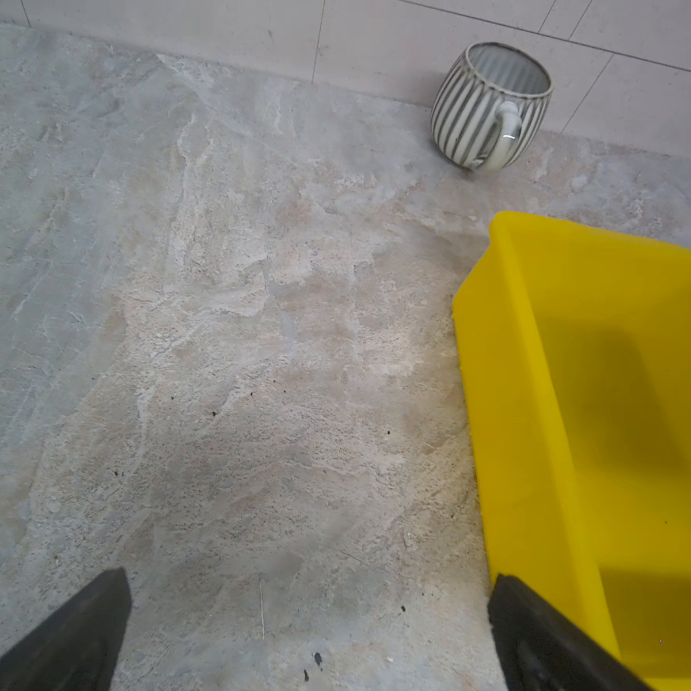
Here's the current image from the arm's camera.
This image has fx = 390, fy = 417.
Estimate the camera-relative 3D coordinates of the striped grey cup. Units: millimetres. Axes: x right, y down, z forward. (142, -197, 314)
